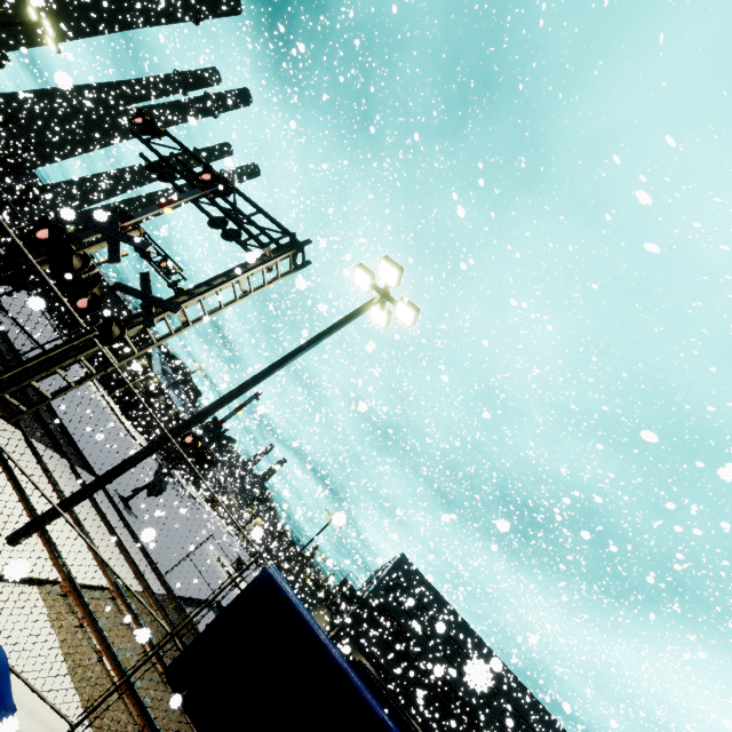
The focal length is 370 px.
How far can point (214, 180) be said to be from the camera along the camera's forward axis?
11.3 metres

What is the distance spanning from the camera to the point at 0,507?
696cm

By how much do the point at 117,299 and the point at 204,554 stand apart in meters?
38.9

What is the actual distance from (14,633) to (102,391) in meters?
42.8

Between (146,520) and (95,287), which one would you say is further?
(146,520)

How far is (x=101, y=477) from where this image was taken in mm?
7148

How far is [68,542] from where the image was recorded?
845 cm

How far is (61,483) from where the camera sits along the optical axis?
34.9 feet

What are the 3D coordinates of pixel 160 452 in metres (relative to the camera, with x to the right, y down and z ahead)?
(-35.37, 14.88, 63.06)

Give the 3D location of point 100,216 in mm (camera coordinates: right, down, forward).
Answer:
(-3831, -2151, 5273)

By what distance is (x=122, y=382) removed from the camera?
5053 cm

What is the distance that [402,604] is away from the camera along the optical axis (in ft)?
138

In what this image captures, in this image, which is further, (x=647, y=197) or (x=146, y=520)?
(x=146, y=520)

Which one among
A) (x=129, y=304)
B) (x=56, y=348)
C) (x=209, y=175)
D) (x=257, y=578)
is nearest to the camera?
(x=56, y=348)

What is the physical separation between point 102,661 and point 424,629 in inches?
1717

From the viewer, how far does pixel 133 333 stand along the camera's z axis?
8820 mm

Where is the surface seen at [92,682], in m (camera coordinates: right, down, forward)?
(-4.52, 5.22, 6.04)

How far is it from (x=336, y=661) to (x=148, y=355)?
54211mm

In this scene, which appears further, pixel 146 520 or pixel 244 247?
pixel 146 520

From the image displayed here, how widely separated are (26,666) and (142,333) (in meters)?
49.4

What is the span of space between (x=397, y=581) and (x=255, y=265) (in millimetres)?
44238

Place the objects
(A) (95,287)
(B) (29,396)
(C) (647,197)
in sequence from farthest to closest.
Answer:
(B) (29,396)
(A) (95,287)
(C) (647,197)

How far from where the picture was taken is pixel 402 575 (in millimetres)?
43625
